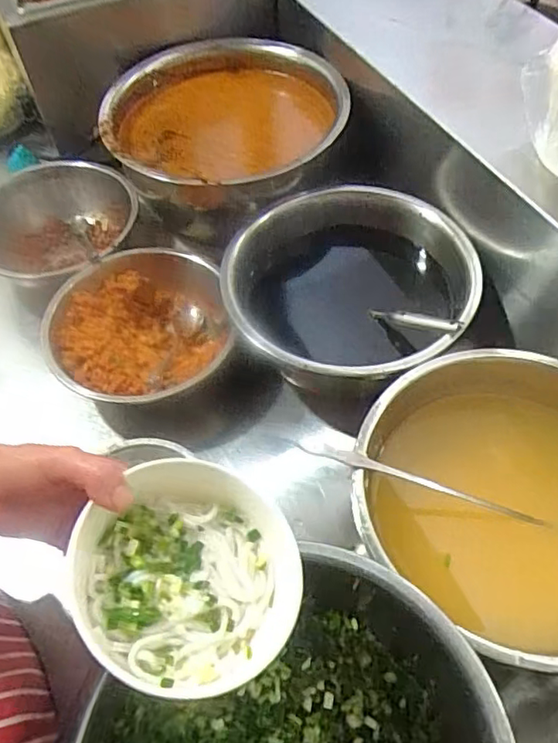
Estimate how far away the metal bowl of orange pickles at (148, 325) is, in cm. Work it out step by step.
Edges: (40, 330), (232, 331)
Real size ≈ 22.3 cm
Size in the image = √((232 − 40)² + (331 − 330)²) = 192 px
Focal length ≈ 590 px
Distance = focal length × real size / size in the image = 590 × 22.3 / 192 = 68.5 cm
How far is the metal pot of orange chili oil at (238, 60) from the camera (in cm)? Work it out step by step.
Edges: (98, 113), (351, 108)
Real size ≈ 34.4 cm
Size in the image = √((351 − 98)² + (113 − 108)²) = 253 px
Distance = focal length × real size / size in the image = 590 × 34.4 / 253 = 80.2 cm
